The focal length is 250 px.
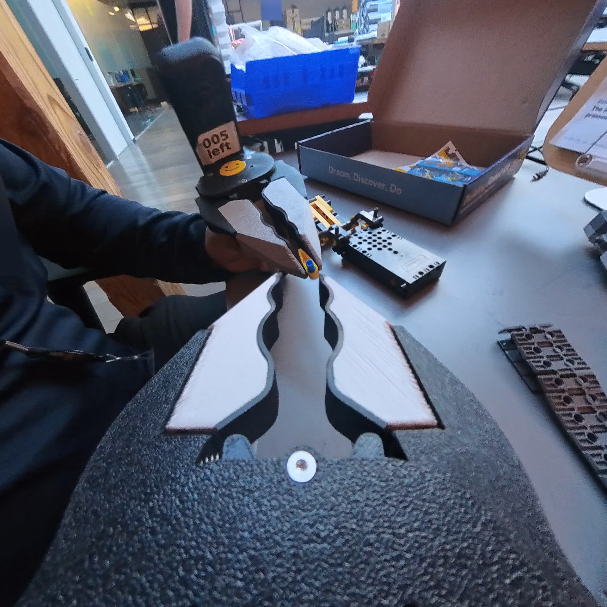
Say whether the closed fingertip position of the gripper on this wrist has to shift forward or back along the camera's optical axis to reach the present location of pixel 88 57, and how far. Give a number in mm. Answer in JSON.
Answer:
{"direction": "forward", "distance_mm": 3203}

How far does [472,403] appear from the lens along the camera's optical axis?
0.069m

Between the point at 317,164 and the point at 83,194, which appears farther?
the point at 317,164

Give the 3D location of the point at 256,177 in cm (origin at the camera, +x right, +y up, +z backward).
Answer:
(-4.1, 10.9, -22.0)

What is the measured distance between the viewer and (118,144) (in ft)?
12.606

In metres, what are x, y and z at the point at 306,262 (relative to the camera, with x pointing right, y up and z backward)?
(0.002, 0.027, -0.168)

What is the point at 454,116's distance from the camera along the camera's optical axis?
0.477m

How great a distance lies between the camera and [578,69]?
120.3 cm

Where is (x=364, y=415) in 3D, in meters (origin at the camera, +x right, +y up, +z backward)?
(0.016, -0.029, -0.065)

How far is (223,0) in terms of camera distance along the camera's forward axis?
4351mm

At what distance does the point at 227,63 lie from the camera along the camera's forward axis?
81.2 cm

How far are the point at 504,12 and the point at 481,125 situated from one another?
166 mm

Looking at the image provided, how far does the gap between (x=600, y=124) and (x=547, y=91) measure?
12.6 centimetres

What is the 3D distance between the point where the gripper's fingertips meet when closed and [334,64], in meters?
0.706

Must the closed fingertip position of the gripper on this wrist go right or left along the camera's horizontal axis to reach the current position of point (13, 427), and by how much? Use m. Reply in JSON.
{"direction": "left", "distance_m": 0.218}

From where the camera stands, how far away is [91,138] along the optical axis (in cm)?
371.1

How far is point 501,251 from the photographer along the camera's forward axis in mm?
309

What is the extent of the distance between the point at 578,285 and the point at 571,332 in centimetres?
7.2

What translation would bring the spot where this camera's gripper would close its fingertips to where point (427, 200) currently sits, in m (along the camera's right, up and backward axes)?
(0.175, 0.130, -0.204)

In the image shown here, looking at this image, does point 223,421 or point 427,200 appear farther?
point 427,200

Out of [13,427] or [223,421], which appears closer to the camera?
[223,421]

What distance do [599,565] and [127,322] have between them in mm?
562

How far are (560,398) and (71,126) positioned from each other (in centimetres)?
109.5

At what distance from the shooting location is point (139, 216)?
0.340 meters

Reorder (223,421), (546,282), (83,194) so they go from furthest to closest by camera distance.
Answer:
1. (83,194)
2. (546,282)
3. (223,421)

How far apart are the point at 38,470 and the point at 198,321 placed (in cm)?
25.1

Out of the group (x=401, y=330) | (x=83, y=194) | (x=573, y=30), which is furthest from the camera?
(x=573, y=30)
